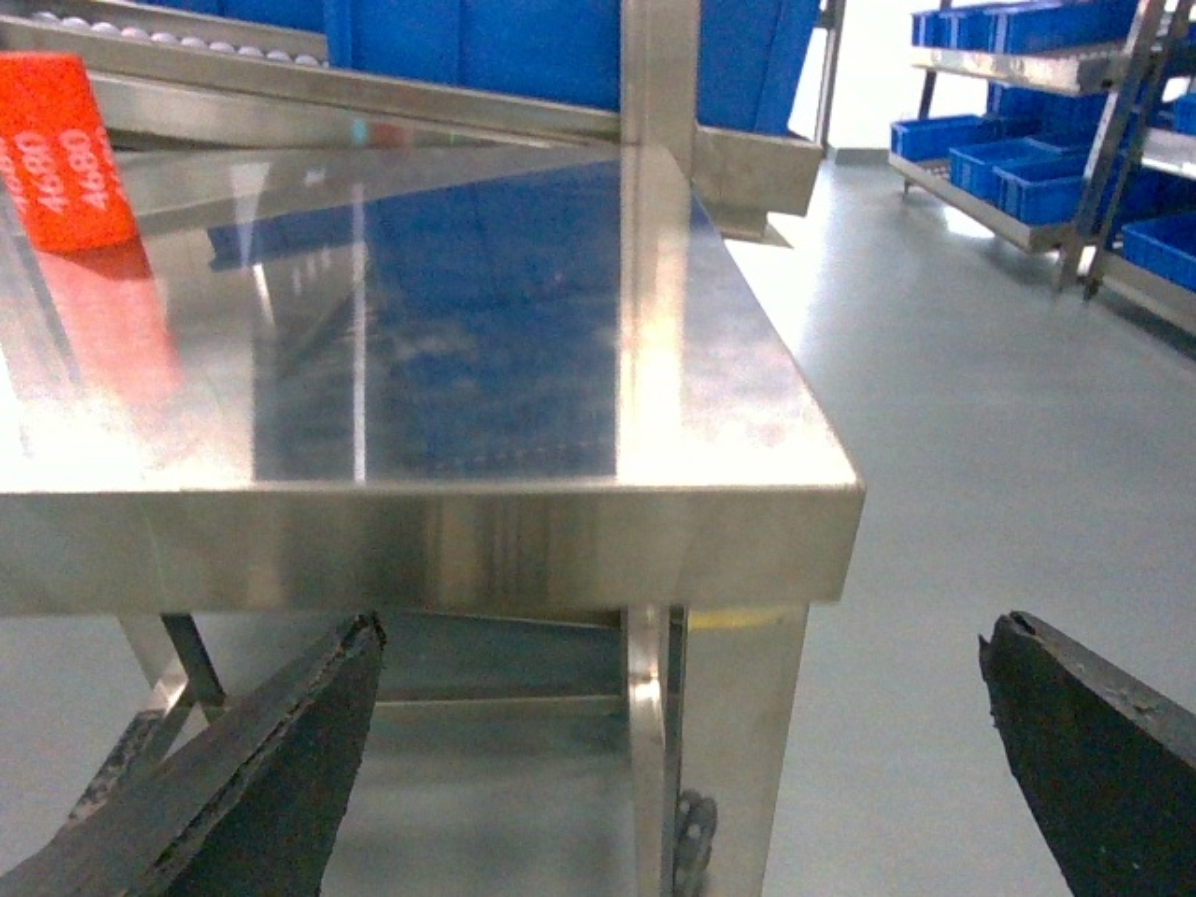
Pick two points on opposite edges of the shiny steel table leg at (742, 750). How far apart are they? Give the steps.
Real size ≈ 3.5 cm
Opposite edges: (684, 748), (784, 753)
Size in the image = √((784 - 684)² + (753 - 748)²) = 100 px
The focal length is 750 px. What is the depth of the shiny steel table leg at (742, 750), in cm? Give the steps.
Depth = focal length · real size / size in the image = 750 · 3.5 / 100 = 26.2 cm
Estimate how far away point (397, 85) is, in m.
0.673
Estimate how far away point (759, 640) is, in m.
0.236
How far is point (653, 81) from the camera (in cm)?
63.5
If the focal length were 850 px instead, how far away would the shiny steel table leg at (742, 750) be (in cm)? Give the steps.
Depth = focal length · real size / size in the image = 850 · 3.5 / 100 = 29.8 cm
